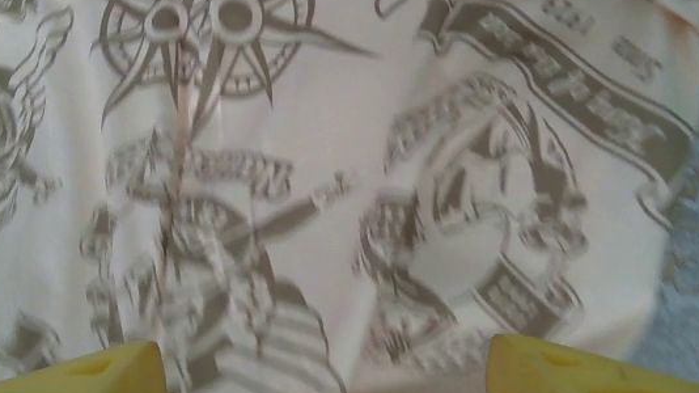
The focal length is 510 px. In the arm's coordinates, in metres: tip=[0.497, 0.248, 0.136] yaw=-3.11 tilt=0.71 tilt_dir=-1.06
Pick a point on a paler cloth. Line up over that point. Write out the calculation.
Paler cloth: pixel (368, 136)
Going straight down, the gripper lands at: (433, 308)
Error right in the image ≈ -0.022 m
Error up in the image ≈ 0.069 m
Image right, in the arm's axes = (cos(yaw), sin(yaw)) = (cos(-3.11), sin(-3.11)) = (-1.000, -0.032)
Image up, in the arm's axes = (-sin(yaw), cos(yaw)) = (0.032, -1.000)
Move = error right · image right + error up · image up = -0.022 · (-1.000, -0.032) + 0.069 · (0.032, -1.000) = (0.024, -0.068) m
Goal = tip + move = (0.497, 0.248) + (0.024, -0.068) = (0.521, 0.180) m
Distance to move = √(0.024² + (-0.068)²) = 0.072 m
Lined up before moving (within 0.02 m)? 0.072 ≥ 0.02, so no
